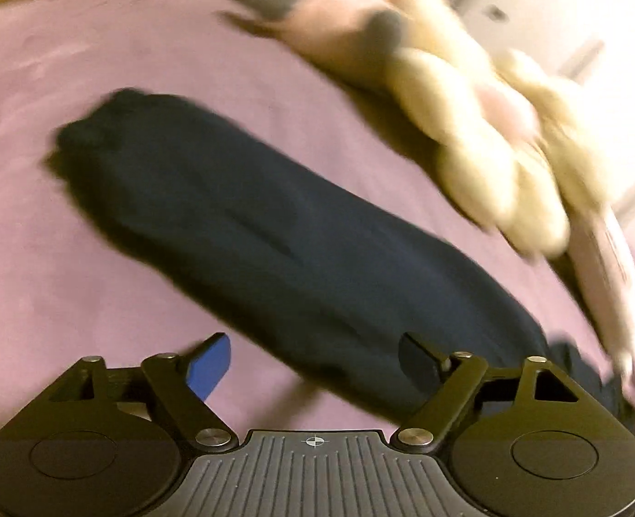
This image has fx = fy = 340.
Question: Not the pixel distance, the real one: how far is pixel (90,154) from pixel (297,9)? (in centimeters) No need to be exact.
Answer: 43cm

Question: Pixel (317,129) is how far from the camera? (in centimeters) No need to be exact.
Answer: 36cm

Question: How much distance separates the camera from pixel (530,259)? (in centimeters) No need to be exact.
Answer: 52cm

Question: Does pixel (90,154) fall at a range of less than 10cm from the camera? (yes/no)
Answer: no

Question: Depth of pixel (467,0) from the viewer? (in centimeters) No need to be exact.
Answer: 150cm

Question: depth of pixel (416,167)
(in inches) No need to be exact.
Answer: 17in

